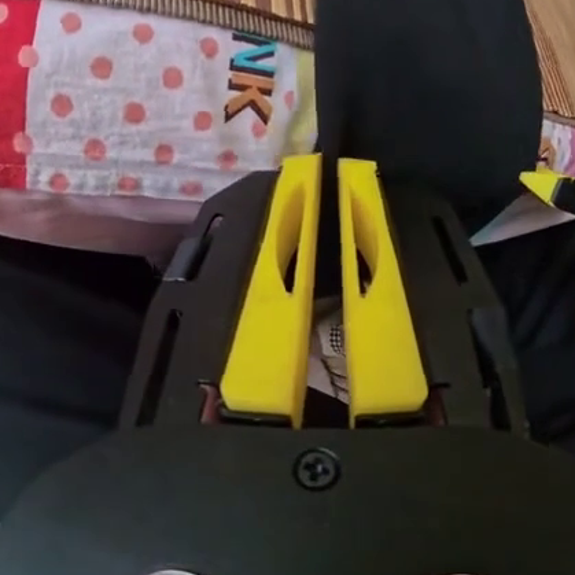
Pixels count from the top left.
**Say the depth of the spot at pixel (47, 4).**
14.2 centimeters

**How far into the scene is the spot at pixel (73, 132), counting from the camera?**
17.7 centimeters

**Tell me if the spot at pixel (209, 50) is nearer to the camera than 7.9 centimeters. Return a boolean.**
false

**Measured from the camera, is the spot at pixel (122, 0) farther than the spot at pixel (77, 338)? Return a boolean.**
false

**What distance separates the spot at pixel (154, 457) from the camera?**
6.0 centimeters

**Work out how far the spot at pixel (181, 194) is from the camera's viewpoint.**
23.3 centimeters

